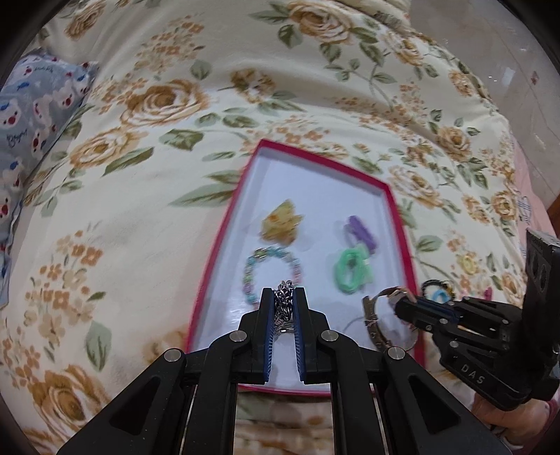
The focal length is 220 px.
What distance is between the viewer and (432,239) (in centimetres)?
30.1

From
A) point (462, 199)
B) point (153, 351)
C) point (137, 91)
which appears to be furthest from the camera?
point (462, 199)

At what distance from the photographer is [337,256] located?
0.769 ft

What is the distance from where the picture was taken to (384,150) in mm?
422

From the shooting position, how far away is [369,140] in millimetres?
422

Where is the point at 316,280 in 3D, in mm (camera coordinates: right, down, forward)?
(32, 41, 211)

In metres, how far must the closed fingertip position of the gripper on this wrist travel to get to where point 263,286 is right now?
0.06

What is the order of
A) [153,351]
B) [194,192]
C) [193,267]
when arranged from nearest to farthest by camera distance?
[153,351] < [193,267] < [194,192]

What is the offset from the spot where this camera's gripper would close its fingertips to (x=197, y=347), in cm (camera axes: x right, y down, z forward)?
(-6.7, 4.9, 1.2)

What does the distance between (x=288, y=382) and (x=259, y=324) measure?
0.10 metres

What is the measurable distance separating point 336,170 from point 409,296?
0.695 feet

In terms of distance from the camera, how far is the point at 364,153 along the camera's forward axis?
0.39 m

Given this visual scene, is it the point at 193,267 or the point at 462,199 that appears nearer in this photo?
the point at 193,267

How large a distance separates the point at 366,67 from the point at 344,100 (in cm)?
12.2

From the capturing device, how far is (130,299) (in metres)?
0.16

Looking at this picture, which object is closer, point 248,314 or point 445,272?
point 248,314

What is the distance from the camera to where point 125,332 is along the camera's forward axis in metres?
0.14

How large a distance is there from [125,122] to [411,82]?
728 mm

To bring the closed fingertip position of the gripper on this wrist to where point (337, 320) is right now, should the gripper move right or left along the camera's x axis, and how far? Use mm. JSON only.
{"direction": "right", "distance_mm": 51}

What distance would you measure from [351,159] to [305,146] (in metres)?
0.09

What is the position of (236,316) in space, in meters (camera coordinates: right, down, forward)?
(-0.039, 0.064, 0.168)

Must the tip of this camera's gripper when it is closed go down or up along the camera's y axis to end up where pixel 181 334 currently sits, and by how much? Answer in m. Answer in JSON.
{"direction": "down", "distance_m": 0.042}

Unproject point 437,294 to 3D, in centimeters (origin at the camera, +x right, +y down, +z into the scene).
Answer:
(21.2, 7.6, 23.5)

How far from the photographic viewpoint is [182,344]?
0.14 metres

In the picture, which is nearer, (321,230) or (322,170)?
(321,230)

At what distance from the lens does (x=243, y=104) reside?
0.38m

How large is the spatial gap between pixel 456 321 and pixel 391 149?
433 mm
